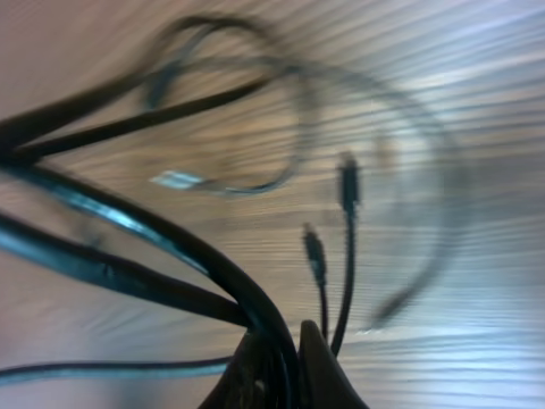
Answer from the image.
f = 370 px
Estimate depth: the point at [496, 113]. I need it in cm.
19.4cm
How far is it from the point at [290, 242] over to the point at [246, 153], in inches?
3.0in
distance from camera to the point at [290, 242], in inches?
11.4in
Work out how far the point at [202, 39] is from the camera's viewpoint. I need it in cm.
27.5cm
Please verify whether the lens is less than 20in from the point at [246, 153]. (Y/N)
Y
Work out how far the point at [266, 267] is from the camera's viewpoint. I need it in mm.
308mm
